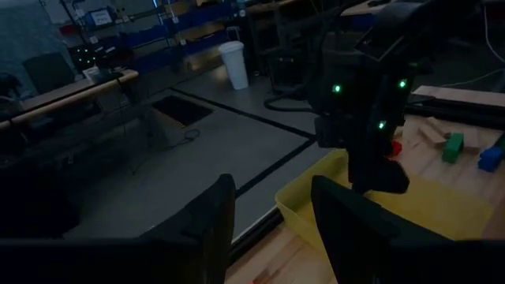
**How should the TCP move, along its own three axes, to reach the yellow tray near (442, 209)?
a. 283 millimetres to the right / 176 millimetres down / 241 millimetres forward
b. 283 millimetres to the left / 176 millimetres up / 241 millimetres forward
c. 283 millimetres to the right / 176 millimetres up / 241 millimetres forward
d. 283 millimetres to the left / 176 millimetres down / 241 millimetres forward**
a.

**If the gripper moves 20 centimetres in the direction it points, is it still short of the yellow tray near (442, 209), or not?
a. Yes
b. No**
a.

